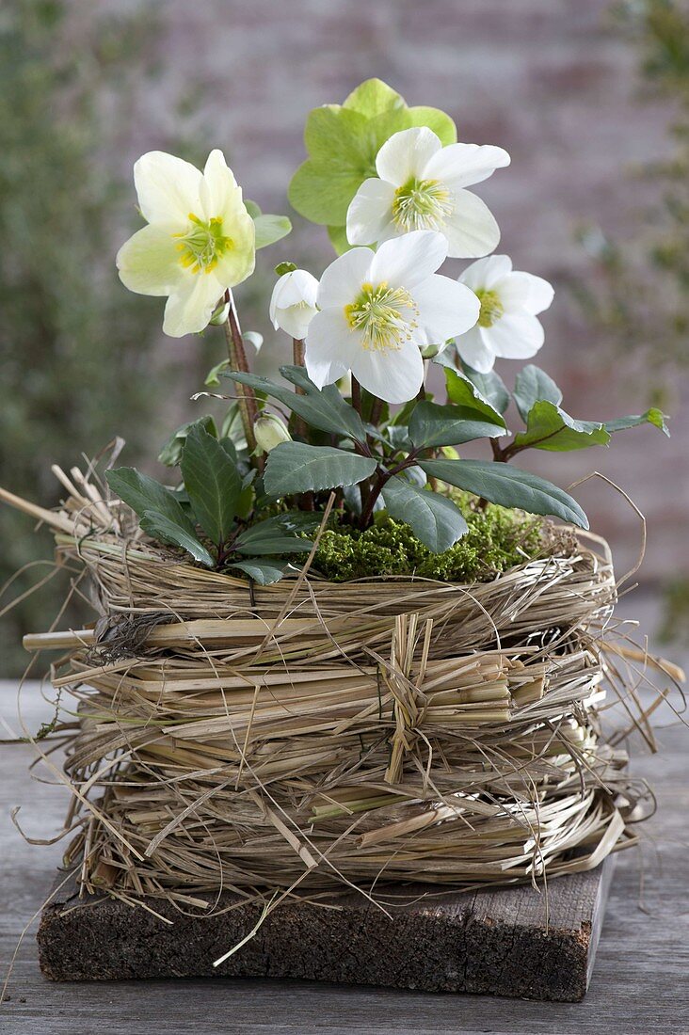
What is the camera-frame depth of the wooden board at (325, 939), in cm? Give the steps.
Edges: (39, 953), (601, 928)
Physical size across the view: about 22.3 cm
Size in pixels = sqrt((601 - 39)^2 + (953 - 928)^2) = 563 px
Focal length: about 3120 px
Distance = focal length * physical size / size in pixels = 3120 * 22.3 / 563 = 123.6 cm
